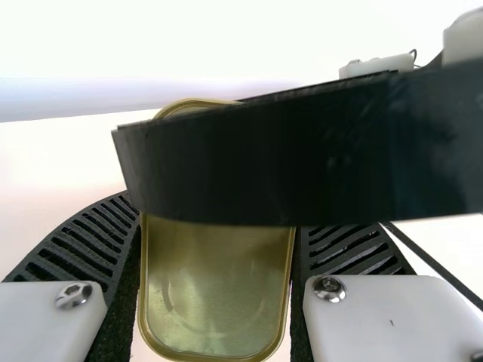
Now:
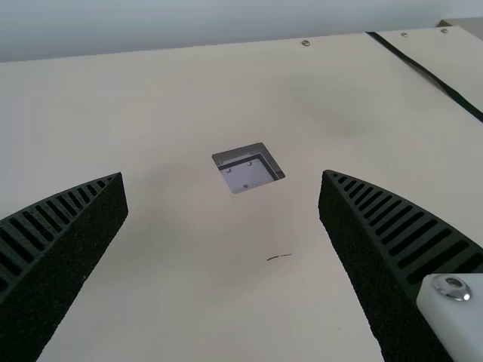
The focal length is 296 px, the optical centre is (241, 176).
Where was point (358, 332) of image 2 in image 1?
out of view
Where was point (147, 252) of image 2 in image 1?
out of view
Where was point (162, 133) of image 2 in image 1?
out of view
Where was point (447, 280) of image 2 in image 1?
on the gripper
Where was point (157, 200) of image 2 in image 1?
out of view
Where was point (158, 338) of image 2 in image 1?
out of view
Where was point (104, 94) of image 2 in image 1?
out of view
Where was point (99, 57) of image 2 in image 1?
out of view
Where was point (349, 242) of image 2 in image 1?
on the gripper
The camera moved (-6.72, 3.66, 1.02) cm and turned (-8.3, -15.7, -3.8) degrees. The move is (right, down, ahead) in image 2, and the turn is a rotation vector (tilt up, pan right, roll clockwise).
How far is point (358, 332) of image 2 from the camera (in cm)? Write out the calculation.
Same point in image 1: out of view, so can't triangulate
Depth by eye: about 22.3 cm
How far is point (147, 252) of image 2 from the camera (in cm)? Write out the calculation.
Same point in image 1: out of view, so can't triangulate
Depth by eye: about 22.9 cm
